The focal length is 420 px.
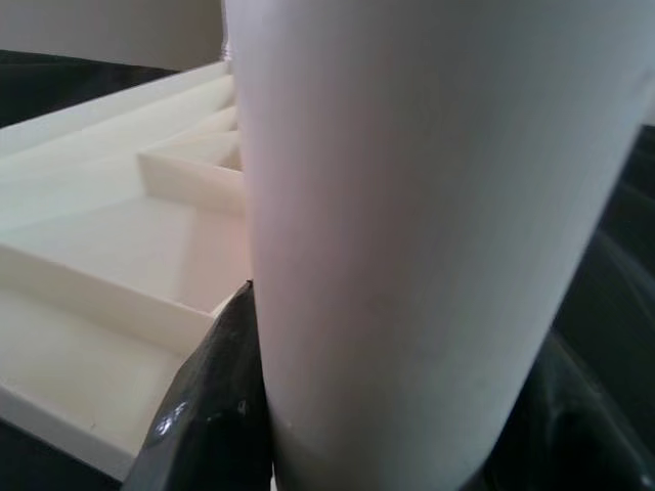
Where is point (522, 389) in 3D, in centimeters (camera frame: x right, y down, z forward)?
(2.8, 2.2, 6.0)

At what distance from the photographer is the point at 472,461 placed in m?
0.060

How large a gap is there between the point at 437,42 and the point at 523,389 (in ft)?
0.158

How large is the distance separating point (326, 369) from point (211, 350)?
20 mm

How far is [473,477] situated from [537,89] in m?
0.054

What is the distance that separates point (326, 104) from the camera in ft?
0.157

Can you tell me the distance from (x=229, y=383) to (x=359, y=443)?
2.0 cm

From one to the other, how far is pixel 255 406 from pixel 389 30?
52mm

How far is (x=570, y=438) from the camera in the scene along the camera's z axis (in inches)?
2.21

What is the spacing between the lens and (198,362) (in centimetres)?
6.2

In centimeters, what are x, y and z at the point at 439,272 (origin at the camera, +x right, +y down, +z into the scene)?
(1.5, 0.4, 5.4)

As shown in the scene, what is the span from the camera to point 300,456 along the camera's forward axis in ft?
0.201

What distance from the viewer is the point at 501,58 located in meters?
0.043

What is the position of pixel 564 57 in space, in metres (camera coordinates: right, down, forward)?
(0.025, -0.019, 0.043)

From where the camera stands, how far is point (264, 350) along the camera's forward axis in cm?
6.1

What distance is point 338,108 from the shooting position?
0.048 metres

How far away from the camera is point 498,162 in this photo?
0.048 metres
